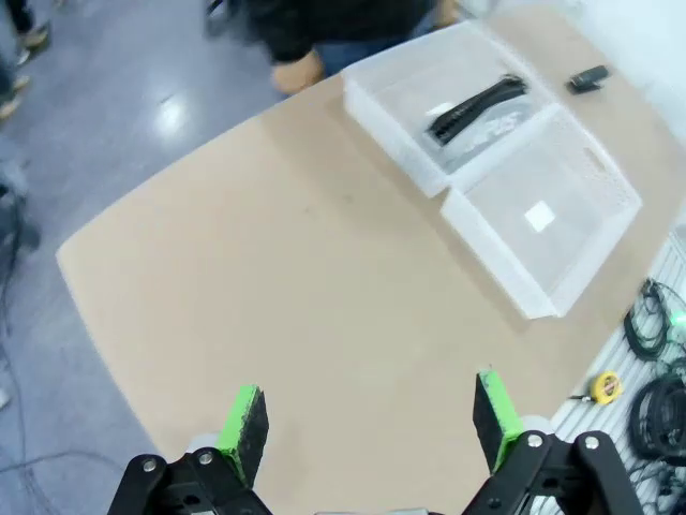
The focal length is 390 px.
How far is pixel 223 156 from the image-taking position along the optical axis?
1.660 feet

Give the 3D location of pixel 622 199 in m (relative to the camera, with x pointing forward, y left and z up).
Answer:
(0.501, -0.448, 0.101)

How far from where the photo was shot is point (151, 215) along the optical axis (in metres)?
0.470

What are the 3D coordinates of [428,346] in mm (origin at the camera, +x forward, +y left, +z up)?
(457, -104, -102)

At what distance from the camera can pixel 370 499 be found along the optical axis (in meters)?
0.392

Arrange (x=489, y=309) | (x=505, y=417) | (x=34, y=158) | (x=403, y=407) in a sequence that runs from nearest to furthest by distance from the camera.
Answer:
(x=505, y=417), (x=403, y=407), (x=489, y=309), (x=34, y=158)

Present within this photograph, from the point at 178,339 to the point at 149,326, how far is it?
0.136 feet

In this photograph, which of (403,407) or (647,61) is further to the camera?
(647,61)

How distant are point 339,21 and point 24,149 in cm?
183.2

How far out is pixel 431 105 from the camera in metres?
0.564

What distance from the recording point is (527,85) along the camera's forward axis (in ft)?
1.771

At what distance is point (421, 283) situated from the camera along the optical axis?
480 mm

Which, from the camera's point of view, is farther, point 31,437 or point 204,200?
point 31,437

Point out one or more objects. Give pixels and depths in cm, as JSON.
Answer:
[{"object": "tape measure", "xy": [607, 387], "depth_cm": 56.7}]

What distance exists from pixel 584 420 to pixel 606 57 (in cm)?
84.2

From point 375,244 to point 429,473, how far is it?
293mm

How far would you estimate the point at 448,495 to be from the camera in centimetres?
40.0

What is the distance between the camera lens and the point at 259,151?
20.22 inches
